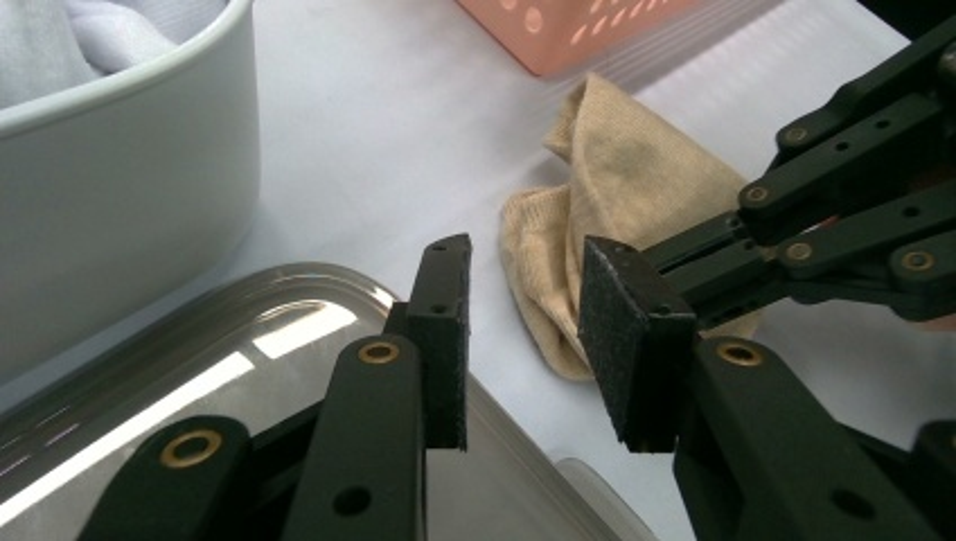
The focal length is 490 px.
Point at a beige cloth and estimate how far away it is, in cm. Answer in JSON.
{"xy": [648, 185], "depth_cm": 14.9}
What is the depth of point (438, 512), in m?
0.125
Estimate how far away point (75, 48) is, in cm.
7.8
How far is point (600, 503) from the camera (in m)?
0.138
